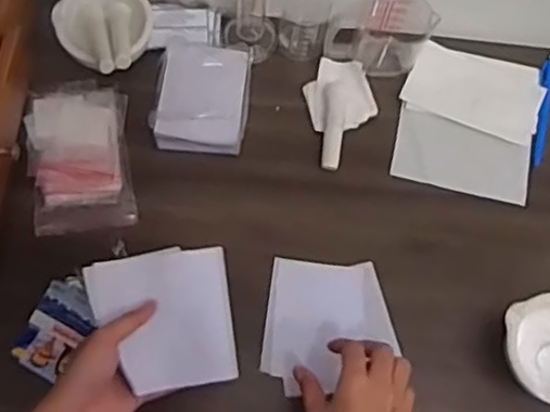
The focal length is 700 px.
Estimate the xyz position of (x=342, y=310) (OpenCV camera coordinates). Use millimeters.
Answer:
(65, 101, 686)

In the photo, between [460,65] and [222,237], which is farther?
[460,65]

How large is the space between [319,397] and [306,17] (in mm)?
386

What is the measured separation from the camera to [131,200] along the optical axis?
27.75 inches

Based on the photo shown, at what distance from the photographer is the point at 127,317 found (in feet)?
1.872

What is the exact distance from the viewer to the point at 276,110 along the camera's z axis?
75.5 cm

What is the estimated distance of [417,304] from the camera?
2.291ft

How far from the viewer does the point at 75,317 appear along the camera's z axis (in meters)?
0.658

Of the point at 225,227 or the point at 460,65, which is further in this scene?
the point at 460,65

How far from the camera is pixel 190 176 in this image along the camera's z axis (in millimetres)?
718

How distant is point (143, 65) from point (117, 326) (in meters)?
0.301

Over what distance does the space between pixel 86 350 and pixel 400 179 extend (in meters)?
0.368

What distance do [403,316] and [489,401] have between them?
4.48 inches

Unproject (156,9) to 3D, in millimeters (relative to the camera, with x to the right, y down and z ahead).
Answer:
(-131, -217, 760)

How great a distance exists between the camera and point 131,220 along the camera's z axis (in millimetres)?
702

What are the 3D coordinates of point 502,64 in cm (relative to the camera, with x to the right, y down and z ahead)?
(25.4, -15.9, 79.1)

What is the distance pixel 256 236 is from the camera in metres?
0.704

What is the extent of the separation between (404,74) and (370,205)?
0.160 m

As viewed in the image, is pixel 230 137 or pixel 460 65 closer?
pixel 230 137

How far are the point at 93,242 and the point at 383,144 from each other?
0.317 m

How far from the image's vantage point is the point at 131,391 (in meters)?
0.559
